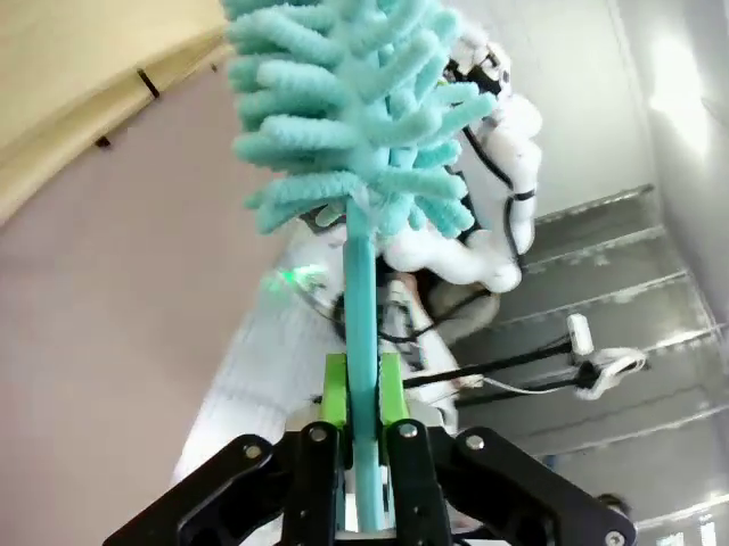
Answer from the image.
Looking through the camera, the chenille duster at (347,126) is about 10.0 cm away.
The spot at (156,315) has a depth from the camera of 59.2 cm.
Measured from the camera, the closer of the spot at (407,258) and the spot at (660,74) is the spot at (407,258).
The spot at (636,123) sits 308.5 cm from the camera.
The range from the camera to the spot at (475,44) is 76.8 cm.
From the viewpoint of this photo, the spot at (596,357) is 144.1 cm away.
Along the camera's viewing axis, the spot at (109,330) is 51.1 cm out.
